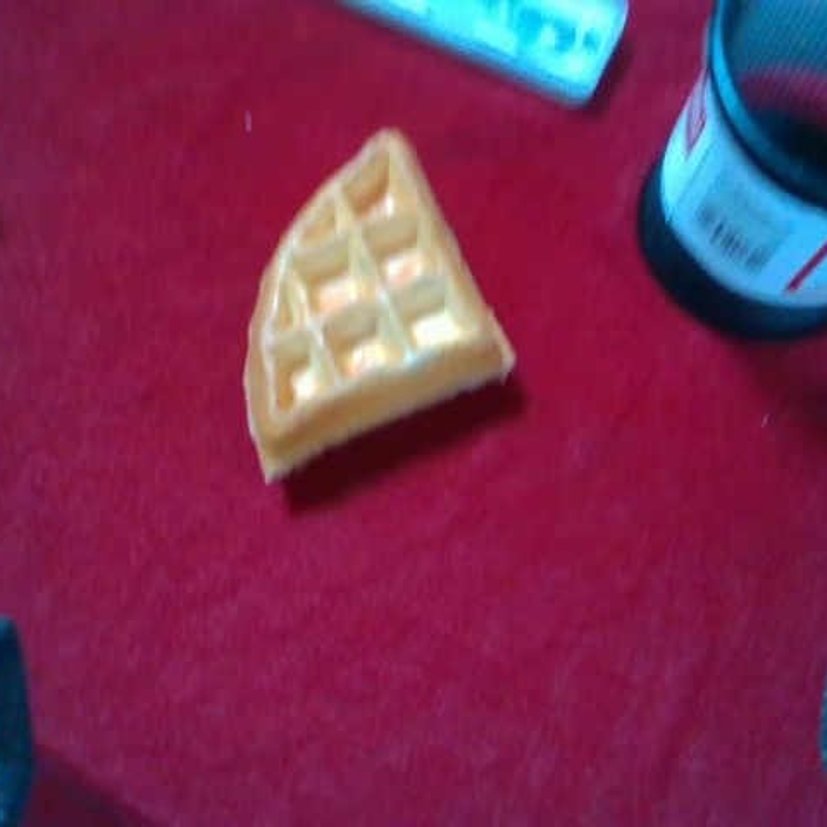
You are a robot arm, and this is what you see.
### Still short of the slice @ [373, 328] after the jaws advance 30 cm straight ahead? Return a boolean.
False

